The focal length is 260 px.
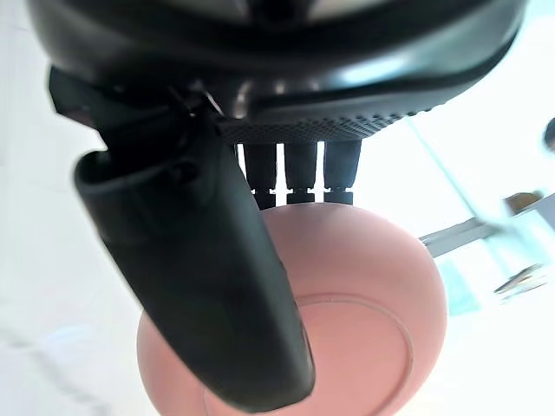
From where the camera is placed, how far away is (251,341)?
65 millimetres

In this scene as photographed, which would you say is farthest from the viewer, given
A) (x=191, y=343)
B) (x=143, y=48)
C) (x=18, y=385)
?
(x=18, y=385)

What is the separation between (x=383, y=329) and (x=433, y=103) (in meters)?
0.083

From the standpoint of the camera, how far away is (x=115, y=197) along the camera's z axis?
0.049m

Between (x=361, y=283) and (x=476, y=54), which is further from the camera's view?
(x=361, y=283)

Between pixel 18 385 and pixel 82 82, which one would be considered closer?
pixel 82 82

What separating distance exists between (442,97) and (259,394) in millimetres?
89

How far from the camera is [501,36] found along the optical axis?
50 mm

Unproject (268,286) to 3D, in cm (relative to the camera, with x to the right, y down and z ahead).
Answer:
(-0.3, 1.8, 6.4)

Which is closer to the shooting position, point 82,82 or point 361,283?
point 82,82

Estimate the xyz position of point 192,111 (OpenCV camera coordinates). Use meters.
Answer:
(-0.018, -0.020, 0.052)

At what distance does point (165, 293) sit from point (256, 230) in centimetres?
2.4

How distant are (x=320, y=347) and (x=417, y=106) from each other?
90 millimetres

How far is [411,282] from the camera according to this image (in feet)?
0.337

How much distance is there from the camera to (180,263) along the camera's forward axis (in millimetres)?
55

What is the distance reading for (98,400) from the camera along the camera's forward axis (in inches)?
17.94

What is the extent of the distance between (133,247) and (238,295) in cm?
2.4

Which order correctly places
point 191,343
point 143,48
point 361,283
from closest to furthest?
point 143,48 → point 191,343 → point 361,283

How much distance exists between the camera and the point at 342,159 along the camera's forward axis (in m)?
0.104

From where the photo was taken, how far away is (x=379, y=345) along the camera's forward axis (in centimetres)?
10.7

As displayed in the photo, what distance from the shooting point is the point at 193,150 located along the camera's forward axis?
50 mm

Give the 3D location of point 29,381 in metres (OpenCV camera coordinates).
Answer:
(-0.420, 0.281, 0.425)

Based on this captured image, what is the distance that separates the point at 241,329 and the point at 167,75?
0.185 feet
